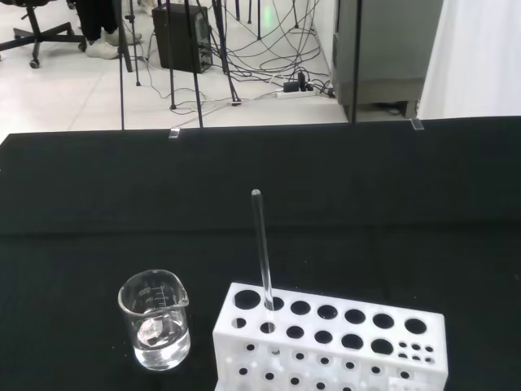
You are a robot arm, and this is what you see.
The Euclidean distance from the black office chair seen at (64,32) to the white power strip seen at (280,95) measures 69 inches.
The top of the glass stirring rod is 10 inches above the table.
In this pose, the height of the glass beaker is 4 inches.
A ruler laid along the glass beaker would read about 4 inches.
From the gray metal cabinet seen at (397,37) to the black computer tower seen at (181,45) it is 54 inches.
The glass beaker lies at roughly 23 inches from the camera.
